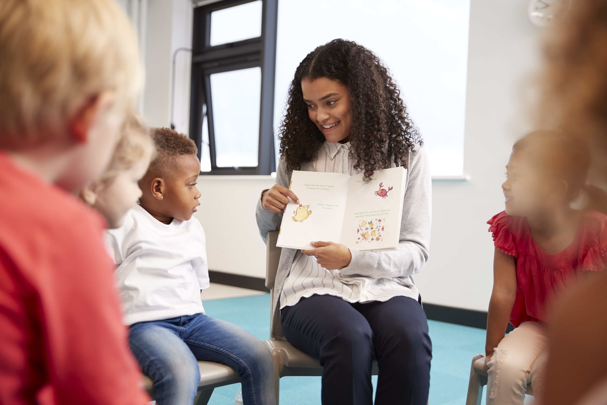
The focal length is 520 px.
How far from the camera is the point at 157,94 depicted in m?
5.60

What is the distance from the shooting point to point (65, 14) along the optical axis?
509 mm

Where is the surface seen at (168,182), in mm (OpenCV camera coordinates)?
(-394, -59, 1516)

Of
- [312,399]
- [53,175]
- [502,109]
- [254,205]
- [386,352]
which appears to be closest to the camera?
[53,175]

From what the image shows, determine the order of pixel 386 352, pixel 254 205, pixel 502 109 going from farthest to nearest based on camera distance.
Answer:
pixel 254 205 → pixel 502 109 → pixel 386 352

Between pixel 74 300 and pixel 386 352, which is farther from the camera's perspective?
pixel 386 352

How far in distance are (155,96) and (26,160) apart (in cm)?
538

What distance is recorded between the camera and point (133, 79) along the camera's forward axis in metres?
0.57

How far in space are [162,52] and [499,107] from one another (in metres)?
3.66

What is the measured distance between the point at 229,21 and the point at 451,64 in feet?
8.67

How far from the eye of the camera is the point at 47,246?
0.47 metres

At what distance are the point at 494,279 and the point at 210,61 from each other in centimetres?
458

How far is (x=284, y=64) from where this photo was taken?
16.3ft

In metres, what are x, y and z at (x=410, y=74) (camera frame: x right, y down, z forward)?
(0.81, -0.97, 3.93)

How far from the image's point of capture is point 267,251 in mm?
1680

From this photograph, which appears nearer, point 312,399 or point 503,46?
point 312,399

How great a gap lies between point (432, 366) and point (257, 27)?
3.76m

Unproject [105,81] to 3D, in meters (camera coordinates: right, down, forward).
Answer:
(-0.20, -0.12, 0.53)

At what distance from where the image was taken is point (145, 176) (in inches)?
59.2

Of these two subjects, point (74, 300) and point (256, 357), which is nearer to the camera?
point (74, 300)

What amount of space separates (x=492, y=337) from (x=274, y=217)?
2.43 ft

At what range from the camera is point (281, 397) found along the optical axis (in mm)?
2193

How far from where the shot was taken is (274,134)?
5.10 m
